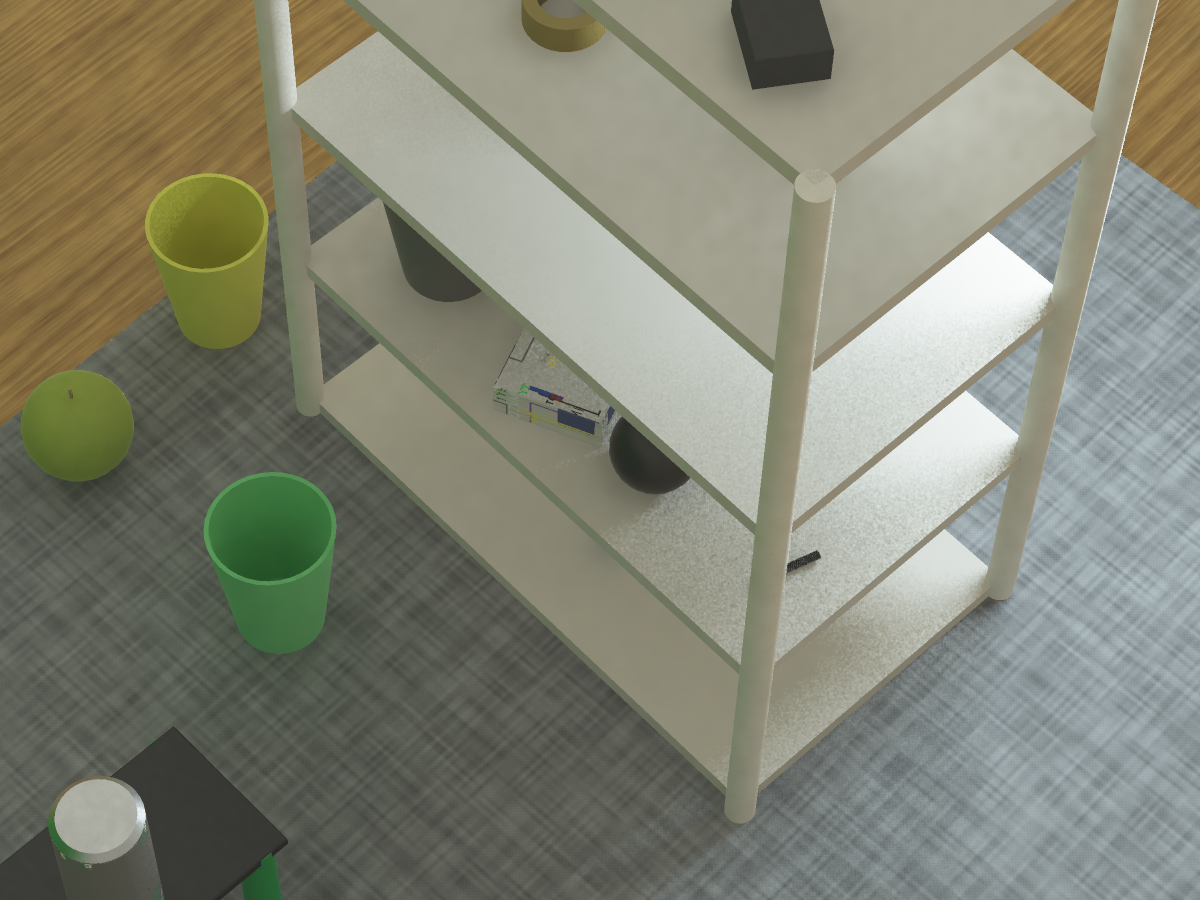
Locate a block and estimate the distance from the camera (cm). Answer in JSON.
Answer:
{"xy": [783, 41], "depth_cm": 159.3}

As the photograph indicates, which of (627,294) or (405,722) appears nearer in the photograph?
(627,294)

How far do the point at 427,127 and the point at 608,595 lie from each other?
0.371m

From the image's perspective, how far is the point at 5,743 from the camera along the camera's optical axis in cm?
214.7

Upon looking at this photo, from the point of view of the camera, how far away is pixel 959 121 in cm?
180.4

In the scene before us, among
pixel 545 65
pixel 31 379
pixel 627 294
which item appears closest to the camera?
pixel 545 65

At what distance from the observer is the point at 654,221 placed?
1764 mm

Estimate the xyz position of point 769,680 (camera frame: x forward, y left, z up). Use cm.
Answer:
(197.3, -10.1, -13.7)

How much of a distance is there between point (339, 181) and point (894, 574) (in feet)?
1.668

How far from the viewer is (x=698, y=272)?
1746 millimetres

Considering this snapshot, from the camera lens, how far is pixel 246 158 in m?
3.163

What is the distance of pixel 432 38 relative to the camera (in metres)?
1.828

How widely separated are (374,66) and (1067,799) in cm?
64.6

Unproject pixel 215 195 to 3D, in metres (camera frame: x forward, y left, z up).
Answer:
(2.275, 0.264, 0.175)

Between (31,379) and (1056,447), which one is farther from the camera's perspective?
(31,379)

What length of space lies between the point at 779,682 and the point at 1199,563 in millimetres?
305

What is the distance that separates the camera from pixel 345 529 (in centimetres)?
223.9

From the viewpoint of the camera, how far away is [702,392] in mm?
1900
